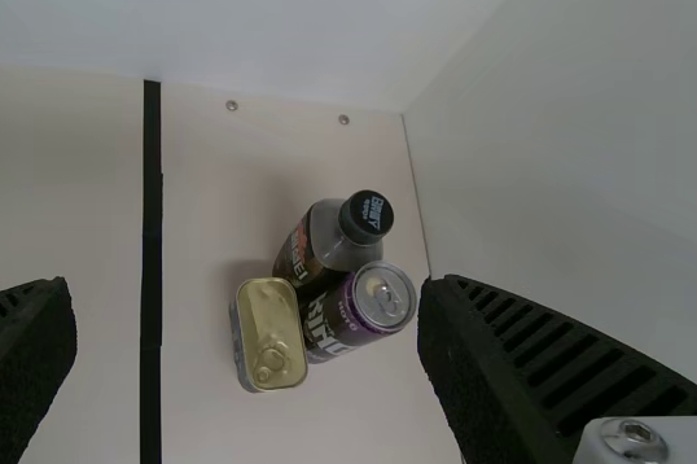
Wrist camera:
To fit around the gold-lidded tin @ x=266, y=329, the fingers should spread 6 cm.
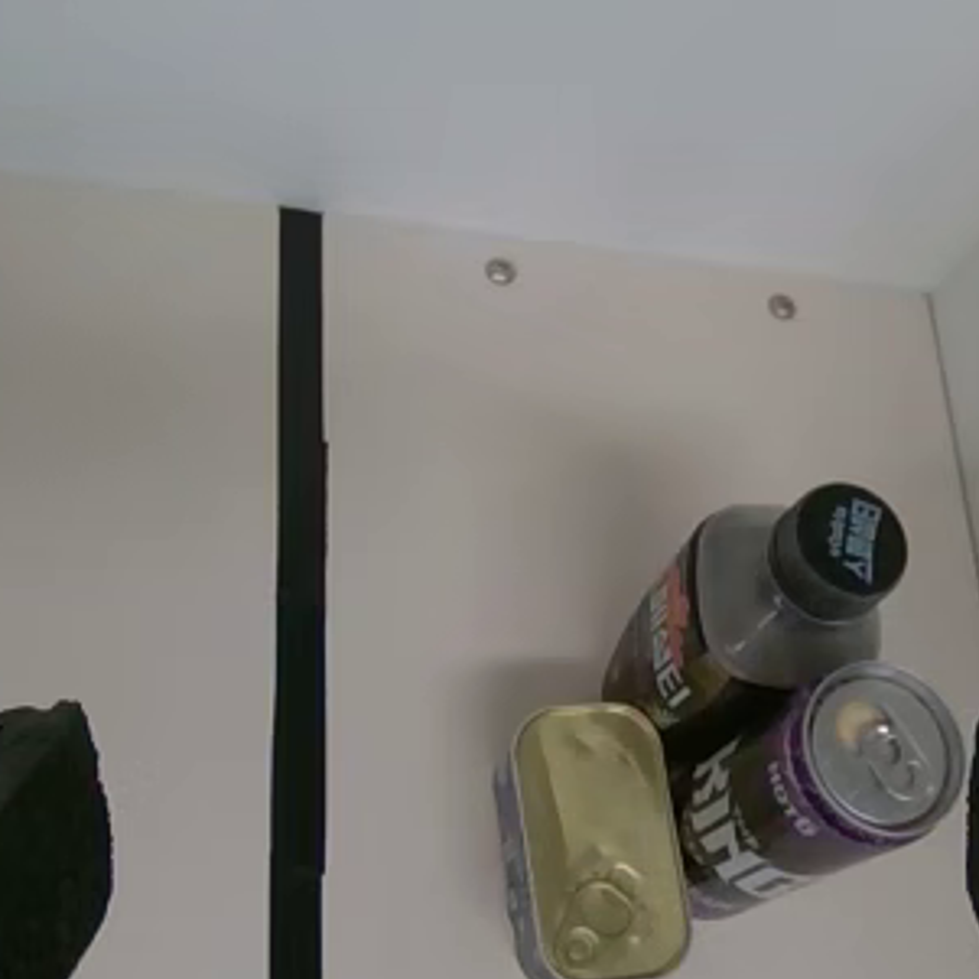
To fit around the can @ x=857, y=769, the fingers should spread 5 cm.
